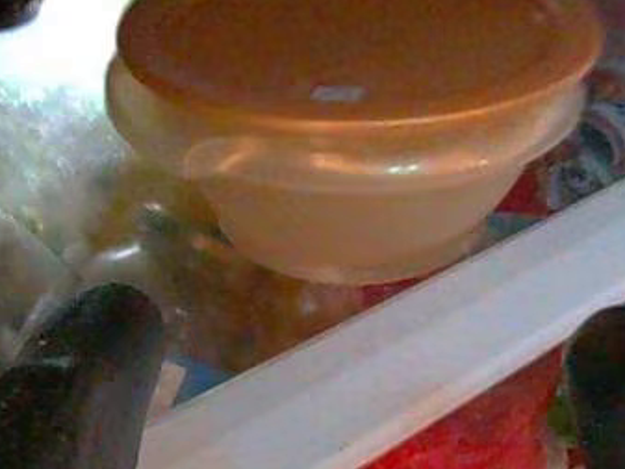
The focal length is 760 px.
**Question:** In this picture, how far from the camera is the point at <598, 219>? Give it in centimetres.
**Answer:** 22.2cm

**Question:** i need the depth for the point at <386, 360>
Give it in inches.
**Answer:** 6.8in

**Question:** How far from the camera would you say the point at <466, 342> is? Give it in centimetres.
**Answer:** 18.0cm

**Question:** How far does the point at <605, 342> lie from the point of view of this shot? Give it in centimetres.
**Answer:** 9.1cm

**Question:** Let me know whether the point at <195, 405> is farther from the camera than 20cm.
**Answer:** No

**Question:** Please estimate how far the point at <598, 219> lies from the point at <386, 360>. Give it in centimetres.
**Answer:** 8.9cm

